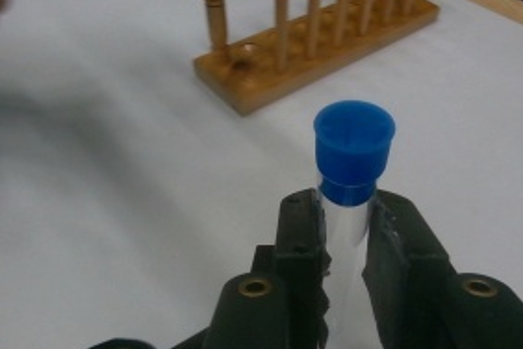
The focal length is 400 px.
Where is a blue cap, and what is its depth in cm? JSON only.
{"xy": [355, 125], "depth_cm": 7.5}
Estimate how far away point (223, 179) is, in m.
0.265
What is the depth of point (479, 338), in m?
0.058
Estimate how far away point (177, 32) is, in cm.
36.8
